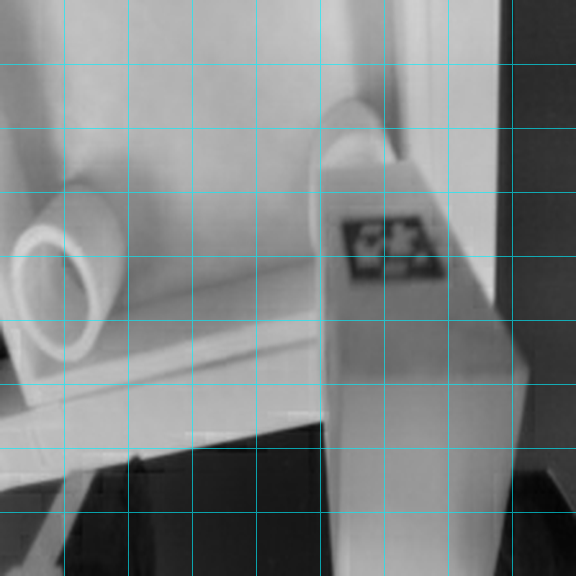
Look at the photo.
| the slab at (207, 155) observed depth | 7 inches |
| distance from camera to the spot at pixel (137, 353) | 7 inches |
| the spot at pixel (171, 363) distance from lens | 7 inches |
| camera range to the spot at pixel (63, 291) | 7 inches |
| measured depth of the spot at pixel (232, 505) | 9 inches |
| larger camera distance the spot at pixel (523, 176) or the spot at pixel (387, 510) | The spot at pixel (523, 176) |
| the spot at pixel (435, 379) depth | 3 inches |
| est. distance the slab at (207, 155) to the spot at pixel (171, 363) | 2 inches |
